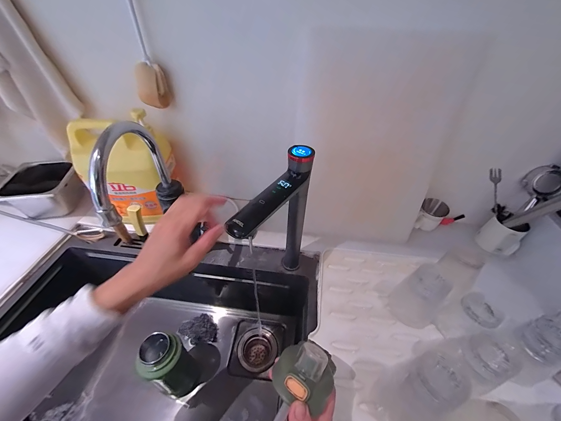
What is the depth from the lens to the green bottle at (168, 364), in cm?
53.4
